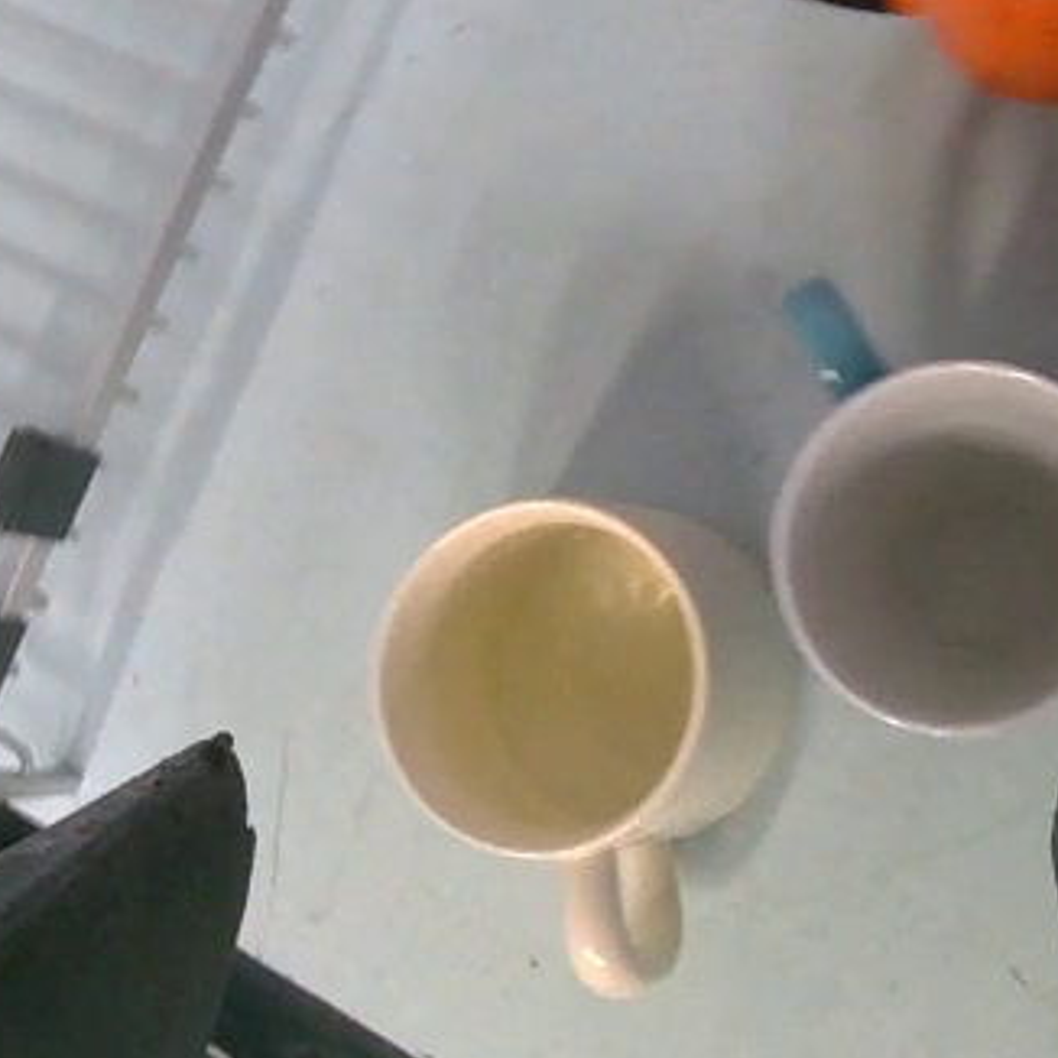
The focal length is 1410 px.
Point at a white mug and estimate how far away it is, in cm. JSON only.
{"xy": [962, 543], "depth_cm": 39.8}
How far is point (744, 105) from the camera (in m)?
0.43
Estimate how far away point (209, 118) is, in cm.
40.9
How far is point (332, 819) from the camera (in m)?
0.46
